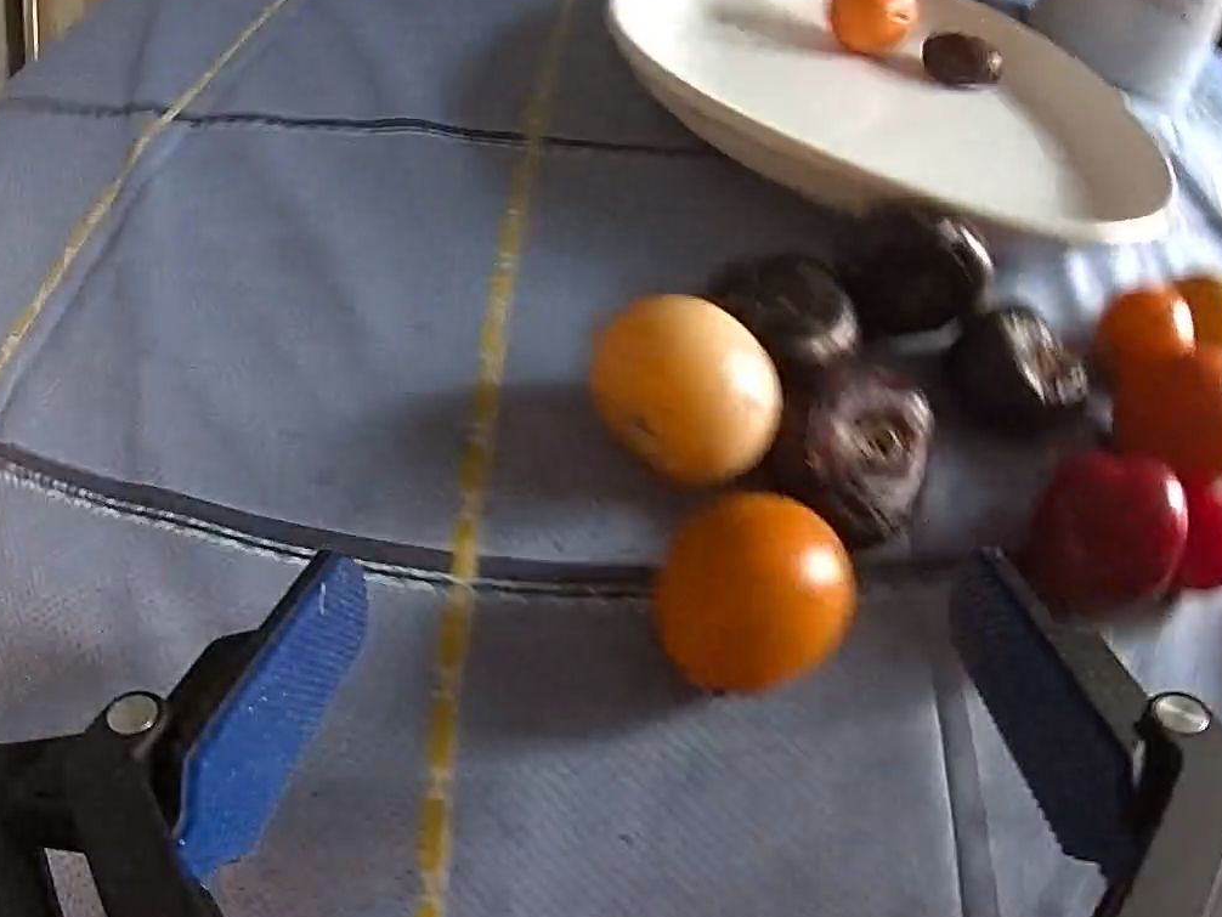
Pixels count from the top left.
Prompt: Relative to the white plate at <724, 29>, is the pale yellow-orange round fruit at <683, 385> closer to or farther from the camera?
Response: closer

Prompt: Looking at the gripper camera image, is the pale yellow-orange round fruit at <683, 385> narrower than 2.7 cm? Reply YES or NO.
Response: NO

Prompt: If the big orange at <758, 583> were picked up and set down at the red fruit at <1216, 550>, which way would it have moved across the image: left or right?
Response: right

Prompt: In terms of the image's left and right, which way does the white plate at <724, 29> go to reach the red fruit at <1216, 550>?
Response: right

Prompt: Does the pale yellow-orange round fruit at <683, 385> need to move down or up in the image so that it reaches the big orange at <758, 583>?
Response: down

